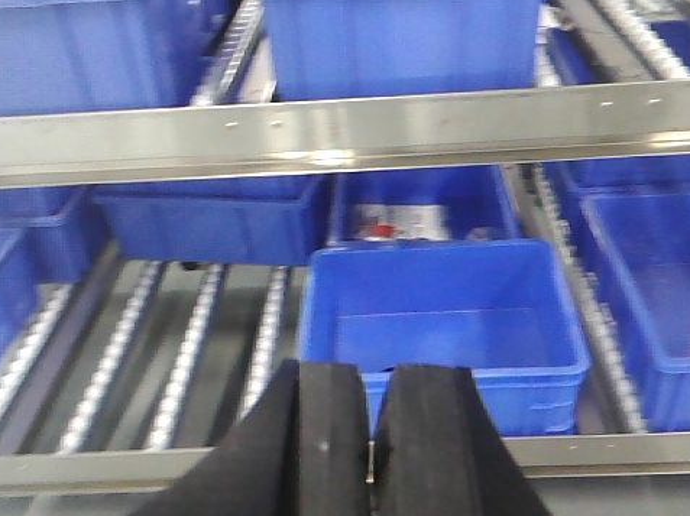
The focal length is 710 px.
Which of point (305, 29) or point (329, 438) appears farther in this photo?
point (305, 29)

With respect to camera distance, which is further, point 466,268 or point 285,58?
point 466,268

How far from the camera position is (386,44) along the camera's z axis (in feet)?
2.718

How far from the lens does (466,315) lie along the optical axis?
129.4 centimetres

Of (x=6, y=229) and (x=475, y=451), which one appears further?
(x=6, y=229)

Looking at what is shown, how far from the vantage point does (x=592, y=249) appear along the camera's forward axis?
4.434ft

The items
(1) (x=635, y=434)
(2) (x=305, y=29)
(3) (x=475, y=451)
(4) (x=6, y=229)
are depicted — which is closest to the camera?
(3) (x=475, y=451)

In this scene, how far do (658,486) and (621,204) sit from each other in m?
0.528

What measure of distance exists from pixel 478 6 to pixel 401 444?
782 mm

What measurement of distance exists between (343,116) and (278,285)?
631 mm

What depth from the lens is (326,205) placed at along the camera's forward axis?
1.509 metres

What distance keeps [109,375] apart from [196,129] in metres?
0.622

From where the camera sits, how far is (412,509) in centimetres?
8.6

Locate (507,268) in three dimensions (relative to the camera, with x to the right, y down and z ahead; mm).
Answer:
(283, 18, 1240)

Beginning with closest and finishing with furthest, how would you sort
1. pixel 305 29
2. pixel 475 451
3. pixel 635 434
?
1. pixel 475 451
2. pixel 305 29
3. pixel 635 434

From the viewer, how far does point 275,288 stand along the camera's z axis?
141.4 cm

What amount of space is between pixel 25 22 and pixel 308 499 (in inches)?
35.81

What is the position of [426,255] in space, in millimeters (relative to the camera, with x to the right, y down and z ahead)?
(141, -5, 1235)

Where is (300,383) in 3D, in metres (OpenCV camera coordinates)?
(-0.007, 0.020, 0.112)

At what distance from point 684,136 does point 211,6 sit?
2.539 feet

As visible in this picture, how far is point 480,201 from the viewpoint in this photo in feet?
5.472

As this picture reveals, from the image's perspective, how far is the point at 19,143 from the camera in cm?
86.3

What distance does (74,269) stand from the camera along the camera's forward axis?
1.468 m
